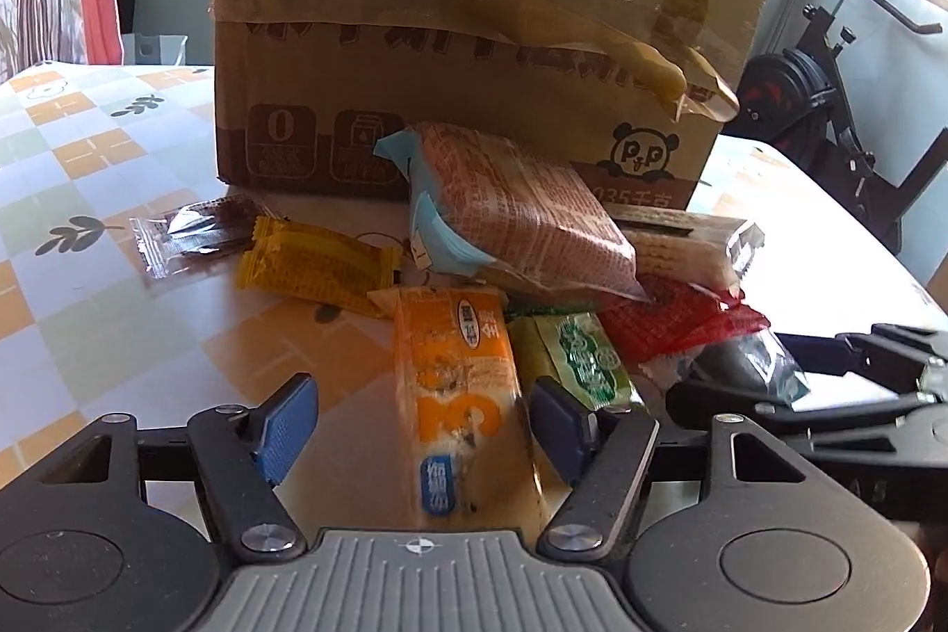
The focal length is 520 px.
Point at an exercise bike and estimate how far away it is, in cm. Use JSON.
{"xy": [787, 95], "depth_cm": 127.7}
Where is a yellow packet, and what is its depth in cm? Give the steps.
Location: (313, 263)
Endpoints: (247, 250), (393, 282)
Size in pixels = sqrt((393 - 247)^2 + (282 - 250)^2) = 149 px
Real size: about 6.5 cm
Distance = focal length * real size / size in pixels = 520 * 6.5 / 149 = 22.7 cm
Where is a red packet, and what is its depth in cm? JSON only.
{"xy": [675, 320], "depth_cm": 20.3}
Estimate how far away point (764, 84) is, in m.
1.372
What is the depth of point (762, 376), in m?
0.175
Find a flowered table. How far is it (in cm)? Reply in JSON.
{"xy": [15, 222], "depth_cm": 22.3}
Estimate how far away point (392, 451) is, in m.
0.167
